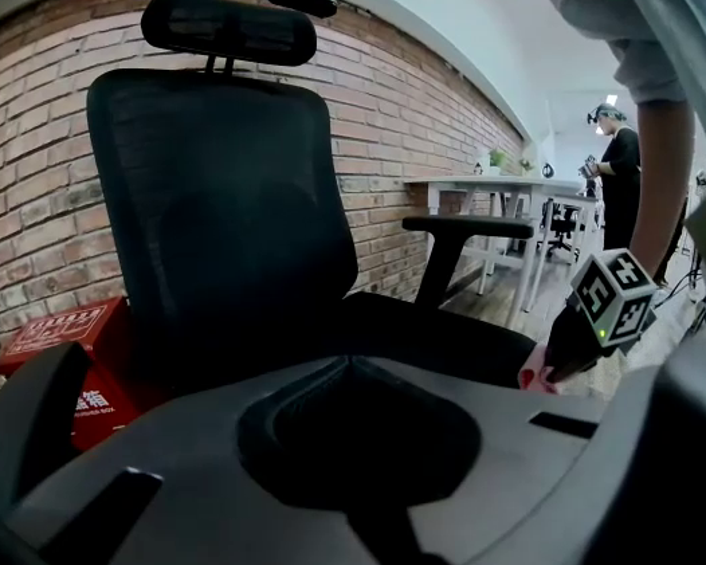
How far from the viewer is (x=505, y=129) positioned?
1372 mm

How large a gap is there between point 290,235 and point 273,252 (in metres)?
0.051

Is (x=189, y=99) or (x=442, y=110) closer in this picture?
(x=189, y=99)

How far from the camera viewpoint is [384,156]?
0.677m

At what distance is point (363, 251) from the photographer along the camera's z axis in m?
0.756

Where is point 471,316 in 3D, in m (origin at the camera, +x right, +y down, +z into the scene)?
(0.746, 0.224, 1.184)

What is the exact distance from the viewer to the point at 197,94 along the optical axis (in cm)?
23.2

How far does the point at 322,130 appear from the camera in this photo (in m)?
0.427

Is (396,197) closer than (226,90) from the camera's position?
No

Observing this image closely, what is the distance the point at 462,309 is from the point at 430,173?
2.879 ft

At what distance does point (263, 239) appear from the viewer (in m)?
0.342

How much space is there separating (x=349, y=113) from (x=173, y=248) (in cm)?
65.1

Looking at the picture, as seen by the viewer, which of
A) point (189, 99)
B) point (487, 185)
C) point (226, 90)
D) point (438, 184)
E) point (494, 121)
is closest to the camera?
point (189, 99)

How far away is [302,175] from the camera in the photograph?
1.297 ft

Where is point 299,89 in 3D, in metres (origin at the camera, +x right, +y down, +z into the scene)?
(-0.138, -0.506, 0.383)

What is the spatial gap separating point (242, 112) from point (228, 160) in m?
0.129

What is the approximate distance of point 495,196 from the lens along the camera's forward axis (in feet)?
3.692

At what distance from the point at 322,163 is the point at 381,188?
34.8 centimetres

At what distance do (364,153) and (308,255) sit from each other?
1.541 ft

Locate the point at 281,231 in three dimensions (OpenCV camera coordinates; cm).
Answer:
(-13.8, -9.6, 36.5)

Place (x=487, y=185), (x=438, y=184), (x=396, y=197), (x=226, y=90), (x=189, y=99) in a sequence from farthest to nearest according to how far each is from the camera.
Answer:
(x=396, y=197) → (x=438, y=184) → (x=487, y=185) → (x=226, y=90) → (x=189, y=99)

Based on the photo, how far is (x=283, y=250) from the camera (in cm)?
37.1

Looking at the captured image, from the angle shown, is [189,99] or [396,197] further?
[396,197]
